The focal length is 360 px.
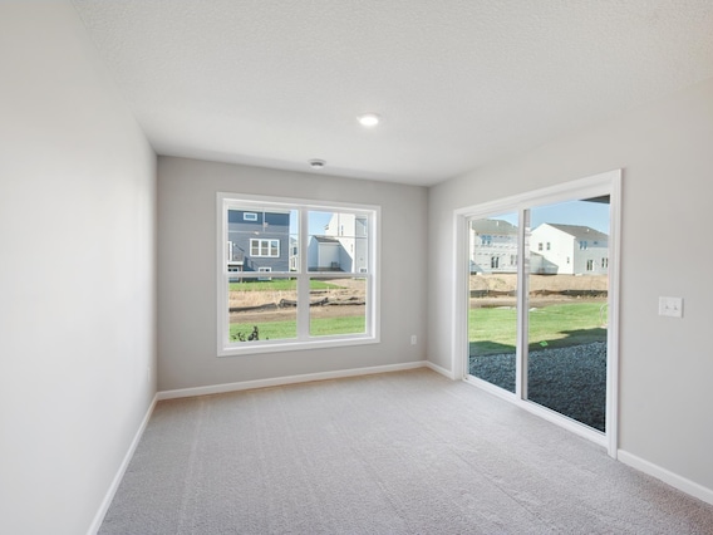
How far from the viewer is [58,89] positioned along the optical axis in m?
1.45

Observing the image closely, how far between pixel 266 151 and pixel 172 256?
144 cm

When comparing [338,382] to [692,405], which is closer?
[692,405]

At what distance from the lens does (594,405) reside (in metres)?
2.81

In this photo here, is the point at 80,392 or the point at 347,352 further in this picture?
the point at 347,352

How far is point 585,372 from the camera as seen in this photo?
2912 mm

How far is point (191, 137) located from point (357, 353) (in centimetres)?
294

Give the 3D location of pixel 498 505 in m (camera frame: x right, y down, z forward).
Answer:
(0.82, 1.37, 2.05)

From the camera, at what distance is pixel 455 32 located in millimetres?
1673

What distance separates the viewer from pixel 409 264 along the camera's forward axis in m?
4.75

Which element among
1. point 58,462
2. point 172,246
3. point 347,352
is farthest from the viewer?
point 347,352

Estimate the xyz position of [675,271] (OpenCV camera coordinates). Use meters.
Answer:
(1.99, 0.03, 2.18)

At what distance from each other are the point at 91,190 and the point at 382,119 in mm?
1876

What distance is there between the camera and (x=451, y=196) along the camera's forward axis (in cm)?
437

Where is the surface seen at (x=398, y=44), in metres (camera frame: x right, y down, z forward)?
(0.21, -1.11, 1.78)

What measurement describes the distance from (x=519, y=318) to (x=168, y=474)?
3.14m

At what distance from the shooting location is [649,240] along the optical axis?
2.32 meters

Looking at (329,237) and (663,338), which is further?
(329,237)

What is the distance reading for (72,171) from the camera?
5.18 ft

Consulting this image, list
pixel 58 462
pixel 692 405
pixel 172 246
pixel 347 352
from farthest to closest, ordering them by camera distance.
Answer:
1. pixel 347 352
2. pixel 172 246
3. pixel 692 405
4. pixel 58 462

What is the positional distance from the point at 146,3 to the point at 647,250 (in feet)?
10.2

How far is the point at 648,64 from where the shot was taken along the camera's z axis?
190 cm

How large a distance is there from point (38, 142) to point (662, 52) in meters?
2.80
